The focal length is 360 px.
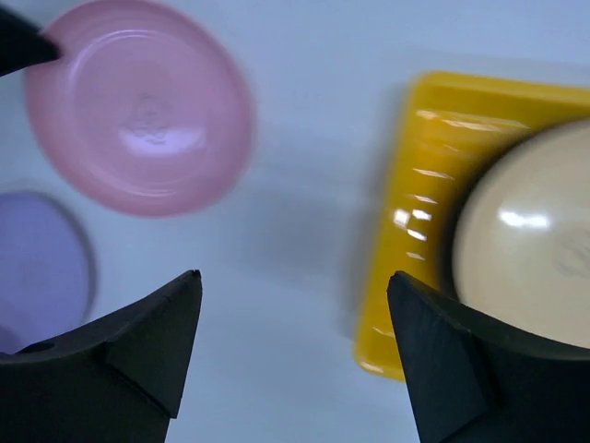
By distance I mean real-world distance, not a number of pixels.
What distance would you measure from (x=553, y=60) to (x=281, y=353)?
36.6 cm

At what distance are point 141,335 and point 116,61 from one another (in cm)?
34.2

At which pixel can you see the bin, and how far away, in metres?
(424, 212), 0.327 metres

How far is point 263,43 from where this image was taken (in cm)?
35.7

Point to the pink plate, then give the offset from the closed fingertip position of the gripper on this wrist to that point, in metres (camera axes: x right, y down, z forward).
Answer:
[139,105], offset (-0.161, -0.143, 0.216)

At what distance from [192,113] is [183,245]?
0.14 metres

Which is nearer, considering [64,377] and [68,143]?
[64,377]

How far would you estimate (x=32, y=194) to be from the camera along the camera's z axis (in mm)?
433

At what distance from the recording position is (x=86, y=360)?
0.224 ft

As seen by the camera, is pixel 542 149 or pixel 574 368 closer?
pixel 574 368

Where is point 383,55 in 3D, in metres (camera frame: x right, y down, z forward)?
(0.075, -0.157, 0.333)

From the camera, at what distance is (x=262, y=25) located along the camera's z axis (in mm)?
356

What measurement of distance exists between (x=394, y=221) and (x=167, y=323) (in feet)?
0.85

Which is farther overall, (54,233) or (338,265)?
(54,233)

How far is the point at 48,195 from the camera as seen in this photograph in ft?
1.41

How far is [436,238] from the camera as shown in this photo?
32.6 cm

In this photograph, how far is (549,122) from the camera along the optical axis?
0.28 m

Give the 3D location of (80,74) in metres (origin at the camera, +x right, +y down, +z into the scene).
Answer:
(-0.214, -0.147, 0.346)

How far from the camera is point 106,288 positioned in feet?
1.37
